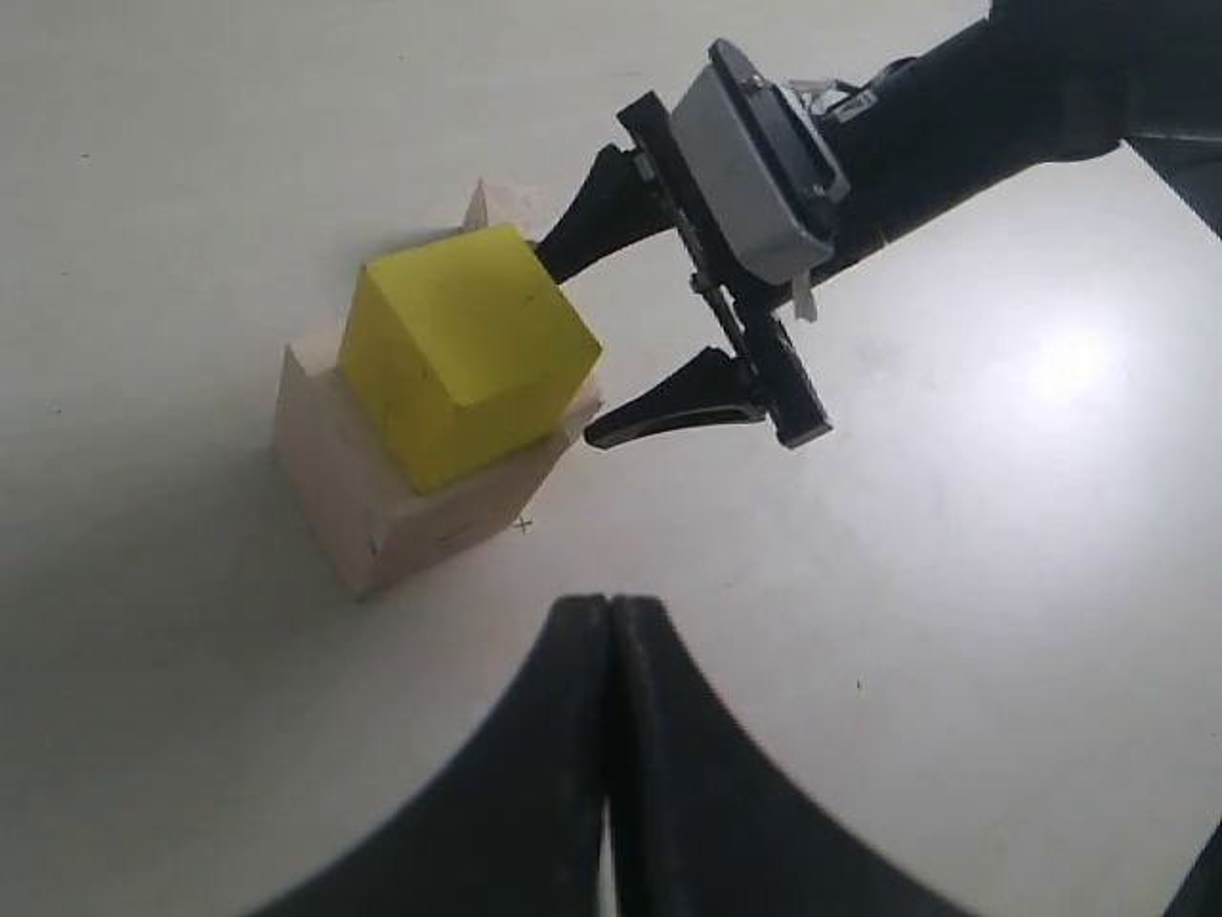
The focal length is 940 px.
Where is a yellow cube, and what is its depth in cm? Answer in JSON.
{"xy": [468, 354], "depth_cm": 29.2}
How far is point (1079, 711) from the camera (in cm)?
48.7
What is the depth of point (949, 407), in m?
0.569
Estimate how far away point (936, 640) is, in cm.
47.6
